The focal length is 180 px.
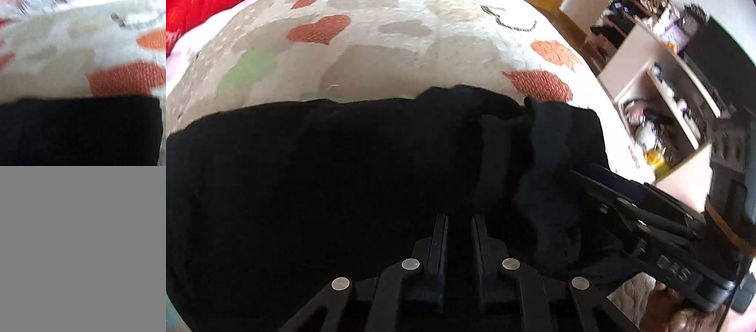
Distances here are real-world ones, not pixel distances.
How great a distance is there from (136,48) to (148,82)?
0.071 m

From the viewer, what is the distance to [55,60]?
0.963 ft

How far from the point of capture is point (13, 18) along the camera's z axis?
2.210ft

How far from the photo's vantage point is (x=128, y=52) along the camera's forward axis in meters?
0.242

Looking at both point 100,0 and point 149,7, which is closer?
point 149,7

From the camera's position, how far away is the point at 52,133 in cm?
13.6

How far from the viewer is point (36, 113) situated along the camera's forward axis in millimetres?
158

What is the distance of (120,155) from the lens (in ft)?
0.388

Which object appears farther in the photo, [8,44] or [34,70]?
[8,44]

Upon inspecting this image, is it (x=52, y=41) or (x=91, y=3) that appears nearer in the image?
(x=52, y=41)

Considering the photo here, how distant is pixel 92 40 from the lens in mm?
310

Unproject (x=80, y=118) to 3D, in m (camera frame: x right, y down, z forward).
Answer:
(-0.001, 0.028, 0.141)

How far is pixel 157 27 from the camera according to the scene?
0.922 ft

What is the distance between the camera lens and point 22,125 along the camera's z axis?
15.3 centimetres

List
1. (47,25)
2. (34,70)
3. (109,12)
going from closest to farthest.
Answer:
(34,70) → (109,12) → (47,25)

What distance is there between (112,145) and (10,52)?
365mm

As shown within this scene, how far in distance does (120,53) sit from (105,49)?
29 mm

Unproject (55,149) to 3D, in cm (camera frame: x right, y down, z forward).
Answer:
(-2.0, 4.9, 12.6)

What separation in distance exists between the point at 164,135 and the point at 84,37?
0.238m

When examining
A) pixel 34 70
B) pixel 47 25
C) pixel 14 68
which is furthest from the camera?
pixel 47 25

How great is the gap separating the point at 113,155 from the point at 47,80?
16.0cm

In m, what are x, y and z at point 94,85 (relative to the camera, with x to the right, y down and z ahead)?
(0.013, 0.003, 0.213)

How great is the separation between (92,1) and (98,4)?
0.241 ft
